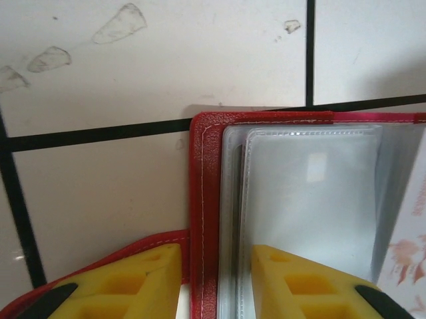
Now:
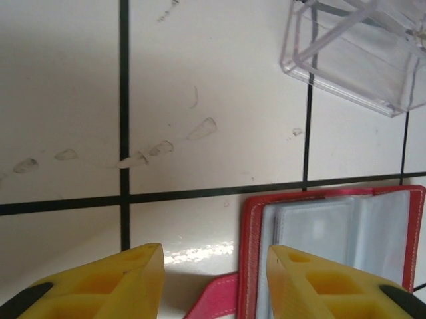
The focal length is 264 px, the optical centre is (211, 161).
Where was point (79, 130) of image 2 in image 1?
out of view
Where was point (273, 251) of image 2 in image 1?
on the gripper
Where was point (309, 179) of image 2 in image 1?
[316, 102]
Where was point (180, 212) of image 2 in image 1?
[102, 161]
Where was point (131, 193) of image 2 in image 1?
[9, 135]
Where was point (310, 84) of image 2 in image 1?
out of view
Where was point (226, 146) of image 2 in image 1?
[168, 53]
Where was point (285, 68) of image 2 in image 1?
out of view
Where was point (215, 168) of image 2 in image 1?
[153, 90]
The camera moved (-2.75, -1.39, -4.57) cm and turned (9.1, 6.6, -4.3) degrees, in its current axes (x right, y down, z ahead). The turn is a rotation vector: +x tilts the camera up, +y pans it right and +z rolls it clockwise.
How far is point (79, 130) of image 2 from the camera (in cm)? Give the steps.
In image 1: out of view, so can't triangulate
Depth ≈ 9.8 cm
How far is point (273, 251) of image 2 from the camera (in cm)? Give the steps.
In image 1: it moves with the camera, so can't triangulate
Depth ≈ 8.4 cm
